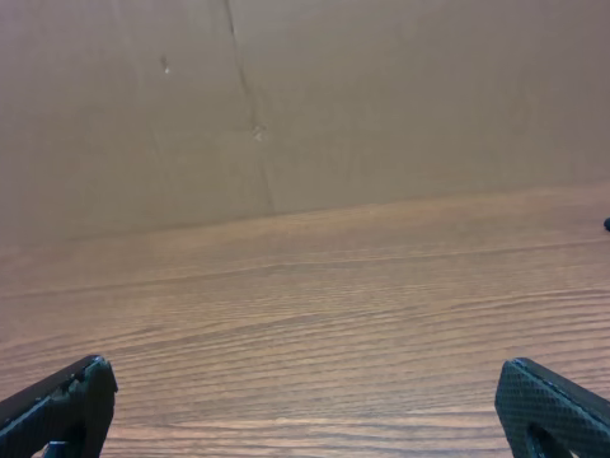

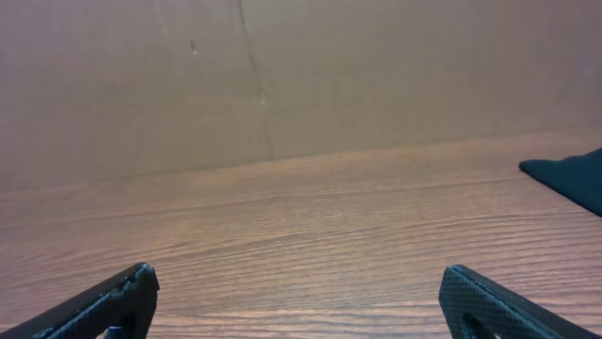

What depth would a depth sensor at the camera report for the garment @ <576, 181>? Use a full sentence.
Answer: The garment @ <576, 181> has a depth from the camera of 413 mm.
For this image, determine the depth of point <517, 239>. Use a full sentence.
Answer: From the viewpoint of this photo, point <517, 239> is 342 mm away.
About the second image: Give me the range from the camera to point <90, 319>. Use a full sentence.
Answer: The distance between the lens and point <90, 319> is 66 mm.
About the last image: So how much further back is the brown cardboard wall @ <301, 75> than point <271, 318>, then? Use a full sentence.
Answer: The distance from the camera to the brown cardboard wall @ <301, 75> exceeds that to point <271, 318> by 263 mm.
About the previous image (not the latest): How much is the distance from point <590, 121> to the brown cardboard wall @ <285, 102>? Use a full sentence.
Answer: The vector from point <590, 121> to the brown cardboard wall @ <285, 102> has a length of 417 mm.
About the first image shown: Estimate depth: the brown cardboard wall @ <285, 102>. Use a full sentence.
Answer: Along the camera's viewing axis, the brown cardboard wall @ <285, 102> is 563 mm out.
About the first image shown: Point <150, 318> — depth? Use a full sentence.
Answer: Measured from the camera, point <150, 318> is 449 mm away.
